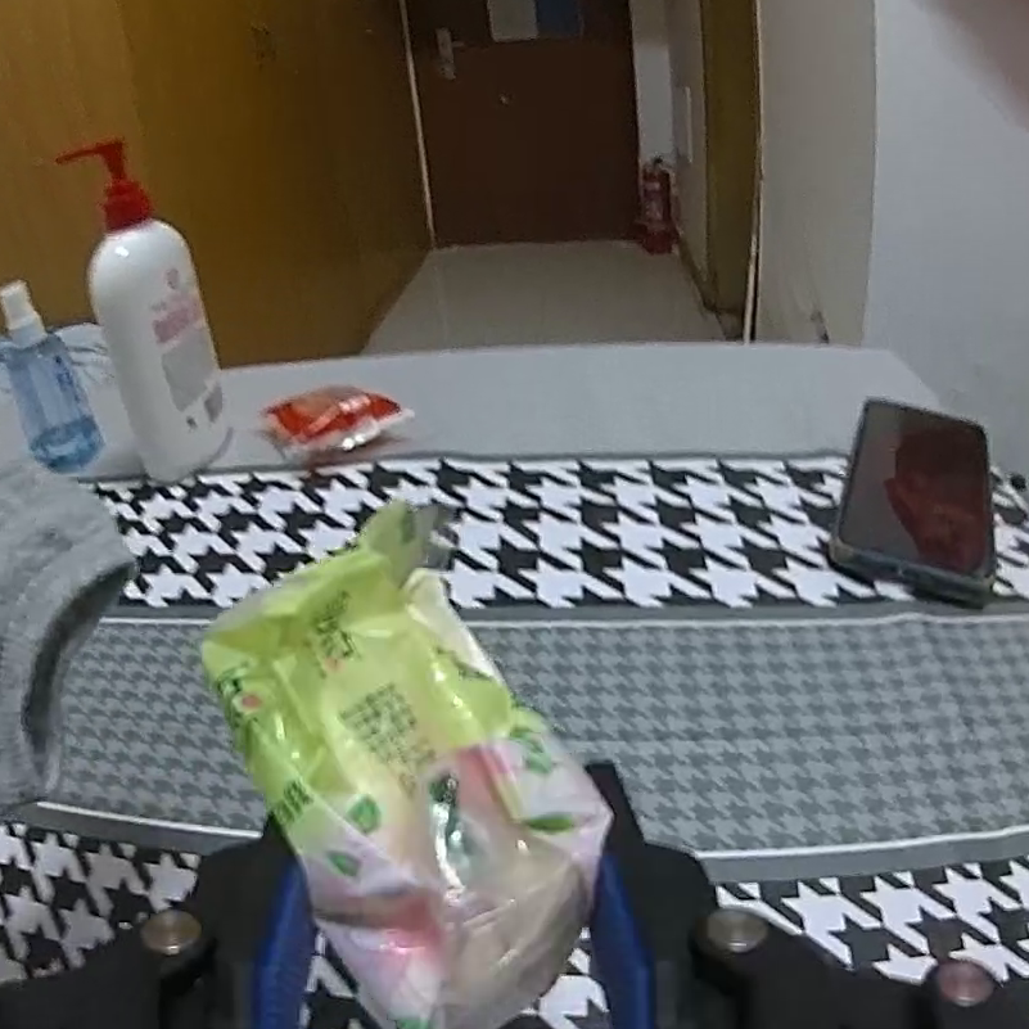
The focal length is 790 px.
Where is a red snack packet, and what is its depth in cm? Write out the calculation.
Location: (330, 420)
Edges: (270, 436), (399, 404)
Size in the image = √((399 − 270)² + (436 − 404)²) = 133 px
Physical size ≈ 7.8 cm
Depth = focal length × physical size ÷ size in the image = 790 × 7.8 ÷ 133 = 46.3 cm
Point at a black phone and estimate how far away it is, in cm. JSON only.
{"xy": [915, 501], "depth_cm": 32.2}
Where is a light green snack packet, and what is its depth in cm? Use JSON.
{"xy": [445, 831], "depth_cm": 9.7}
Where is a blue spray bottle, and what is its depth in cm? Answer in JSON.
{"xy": [59, 420], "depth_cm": 46.7}
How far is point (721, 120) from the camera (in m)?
2.24
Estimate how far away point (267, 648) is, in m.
0.11
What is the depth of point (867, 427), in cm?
38.0
